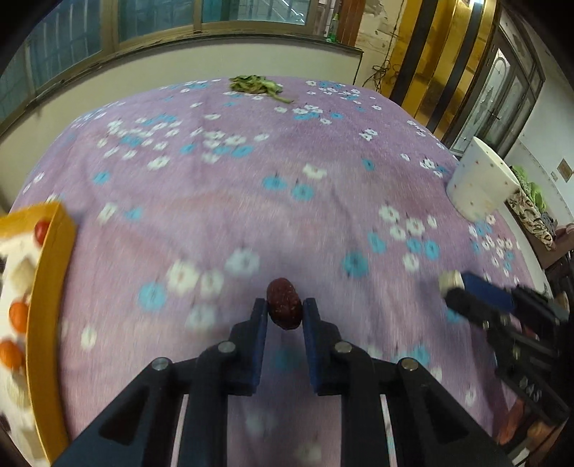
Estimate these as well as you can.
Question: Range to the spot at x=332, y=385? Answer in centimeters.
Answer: 6.5 cm.

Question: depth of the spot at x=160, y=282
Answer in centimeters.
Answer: 14.5 cm.

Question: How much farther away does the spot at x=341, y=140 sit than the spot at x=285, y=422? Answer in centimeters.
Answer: 17.8 cm.

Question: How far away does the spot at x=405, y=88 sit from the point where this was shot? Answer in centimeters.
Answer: 91.5 cm.

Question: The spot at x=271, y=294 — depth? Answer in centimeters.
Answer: 12.4 cm.

